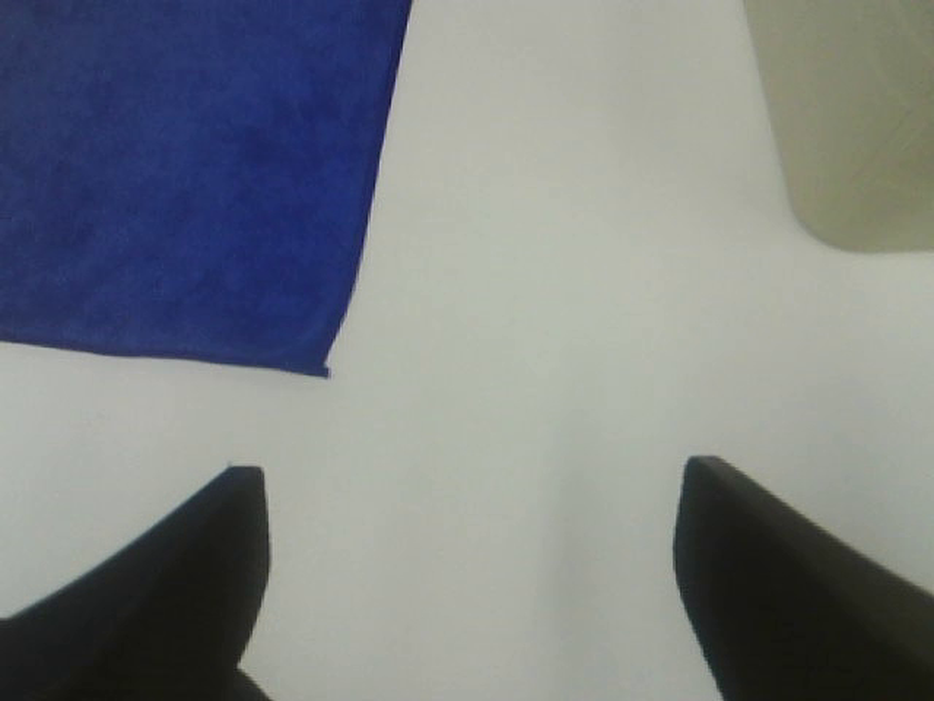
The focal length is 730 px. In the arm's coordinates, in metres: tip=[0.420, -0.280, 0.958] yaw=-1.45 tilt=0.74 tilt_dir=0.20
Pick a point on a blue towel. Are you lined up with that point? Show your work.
Blue towel: pixel (190, 142)
Where the gripper would land, going straight down: (491, 570)
Error right in the picture ≈ -0.147 m
Error up in the picture ≈ 0.205 m
Picture right, in the arm's axes = (cos(yaw), sin(yaw)) = (cos(-1.45), sin(-1.45)) = (0.121, -0.993)
Picture up, in the arm's axes = (-sin(yaw), cos(yaw)) = (0.993, 0.121)
Move = error right * picture right + error up * picture up = -0.147 * (0.121, -0.993) + 0.205 * (0.993, 0.121) = (0.186, 0.171) m
Target = tip + move = (0.420, -0.280) + (0.186, 0.171) = (0.606, -0.109) m
Distance to move = sqrt(0.186^2 + 0.171^2) = 0.253 m
Lined up (within 0.02 m)? 0.253 >= 0.02, so no
